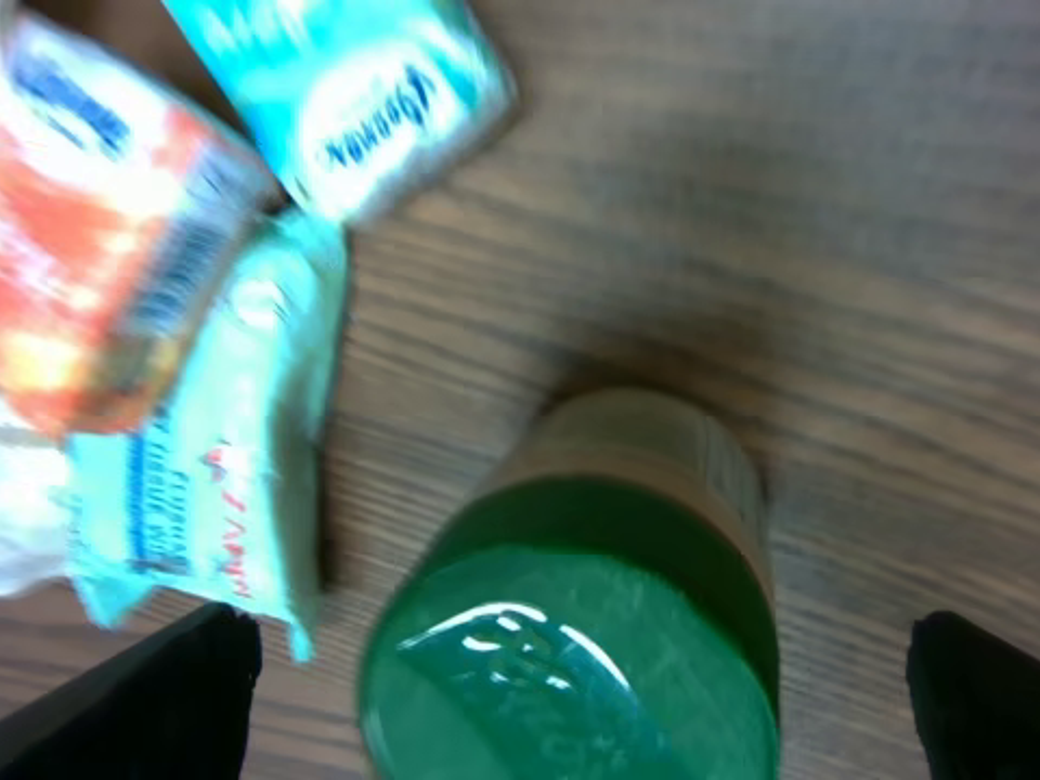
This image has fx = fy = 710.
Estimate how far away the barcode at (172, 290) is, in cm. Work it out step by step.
Physical size ~ 2.7 cm
Edge pixels: (153, 332), (204, 224)
Apparent size = sqrt((204 - 153)**2 + (332 - 224)**2) = 119 px
Depth = focal length * physical size / apparent size = 710 * 2.7 / 119 = 16.1 cm
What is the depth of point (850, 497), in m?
0.17
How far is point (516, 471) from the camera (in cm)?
12.5
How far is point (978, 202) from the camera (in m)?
0.15
